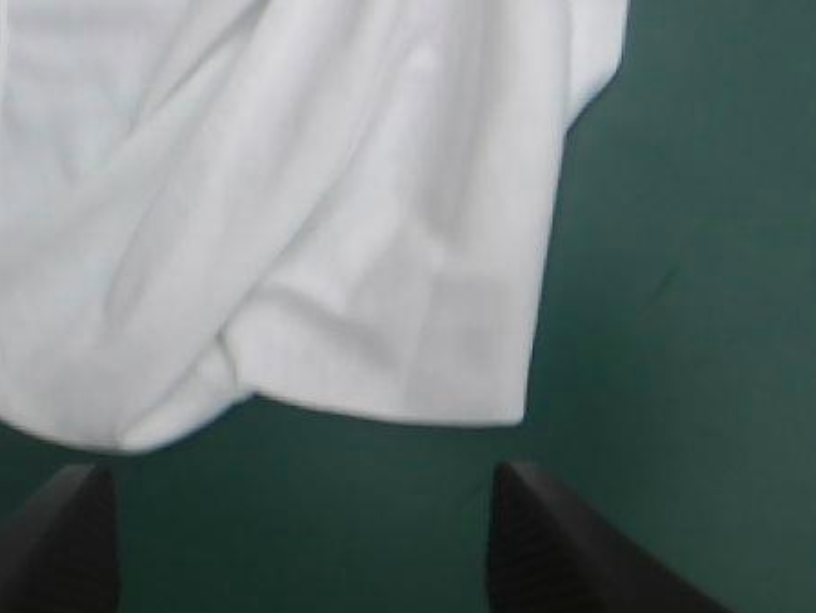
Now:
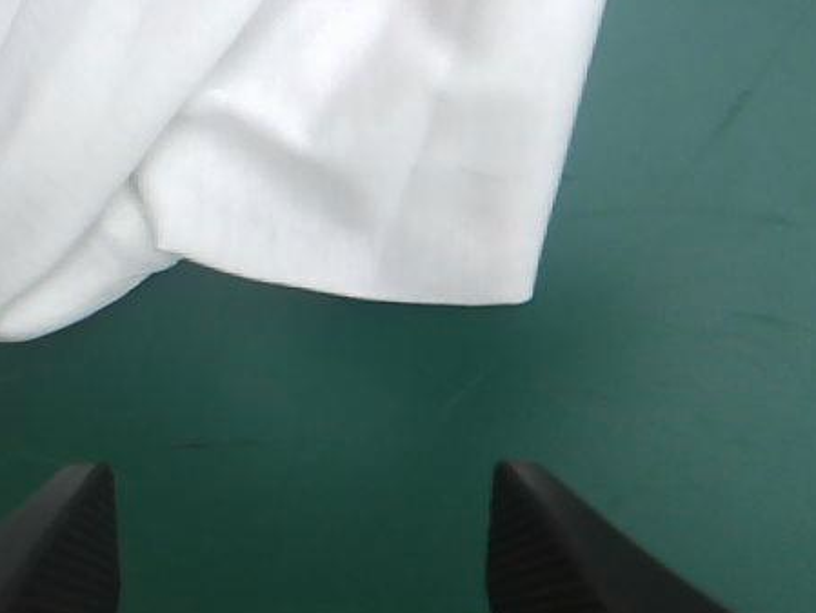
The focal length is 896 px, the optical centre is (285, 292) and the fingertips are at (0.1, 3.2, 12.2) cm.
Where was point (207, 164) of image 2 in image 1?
[273, 325]
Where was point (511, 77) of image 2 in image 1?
[491, 262]
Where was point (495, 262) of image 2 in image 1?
[491, 392]
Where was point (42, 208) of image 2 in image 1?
[155, 356]
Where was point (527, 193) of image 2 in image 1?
[510, 343]
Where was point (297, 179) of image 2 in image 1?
[338, 335]
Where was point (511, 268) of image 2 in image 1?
[504, 396]
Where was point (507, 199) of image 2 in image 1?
[495, 347]
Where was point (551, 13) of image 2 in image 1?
[513, 223]
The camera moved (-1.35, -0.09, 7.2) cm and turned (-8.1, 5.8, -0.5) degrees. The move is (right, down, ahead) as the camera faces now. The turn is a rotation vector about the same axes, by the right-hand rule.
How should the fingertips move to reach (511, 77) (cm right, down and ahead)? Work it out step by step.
Same point in image 1: (491, 262)
Lens distortion: small
Corrected for the turn = (491, 262) rotated by (8.1, -5.8, 0.5) degrees = (400, 137)
Parallax in x = 400 − 511 = -111 px
Pixels from centre = 400 − 285 = 115 px
Depth = (focal length × move right − pixels from centre × move ahead) ÷ parallax = (896 × (-1.35) − 115 × 7.2) ÷ (-111) = (-1209.6 − 828) ÷ (-111) = -2037.6 ÷ (-111) = 18.4 cm
Right of the camera = (x − centre x) × depth ÷ focal length = (511 − 285) × 18.4 ÷ 896 = 4.6 cm
Down from the camera = (y − centre y) × depth ÷ focal length = (77 − 292) × 18.4 ÷ 896 = -4.4 cm
From the fingertips = (right, down, depth) − fingertips = (4.6, -4.4, 18.4) − (0.1, 3.2, 12.2) = (4.5, -7.6, 6.2) cm
Would the fingertips close on that exact spot? no
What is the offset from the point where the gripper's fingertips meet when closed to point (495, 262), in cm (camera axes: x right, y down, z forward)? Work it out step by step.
Same point in image 1: (491, 392)
Lens distortion: small
Corrected for the turn = (491, 392) rotated by (8.1, -5.8, 0.5) degrees = (396, 266)
Parallax in x = 396 − 495 = -99 px
Pixels from centre = 396 − 285 = 111 px
Depth = (focal length × move right − pixels from centre × move ahead) ÷ parallax = (896 × (-1.35) − 111 × 7.2) ÷ (-99) = (-1209.6 − 799.2) ÷ (-99) = -2008.8 ÷ (-99) = 20.3 cm
Right of the camera = (x − centre x) × depth ÷ focal length = (495 − 285) × 20.3 ÷ 896 = 4.8 cm
Down from the camera = (y − centre y) × depth ÷ focal length = (262 − 292) × 20.3 ÷ 896 = -0.7 cm
From the fingertips = (right, down, depth) − fingertips = (4.8, -0.7, 20.3) − (0.1, 3.2, 12.2) = (4.7, -3.9, 8.1) cm
Would the fingertips close on that exact spot? no
